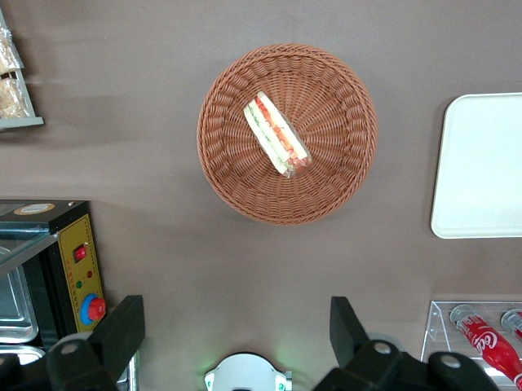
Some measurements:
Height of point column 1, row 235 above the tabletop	126mm
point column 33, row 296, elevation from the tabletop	129mm
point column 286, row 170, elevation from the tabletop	131mm
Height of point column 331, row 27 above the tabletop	0mm
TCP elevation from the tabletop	436mm
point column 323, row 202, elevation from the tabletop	39mm
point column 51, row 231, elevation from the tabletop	116mm
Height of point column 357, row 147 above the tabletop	36mm
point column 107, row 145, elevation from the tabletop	0mm
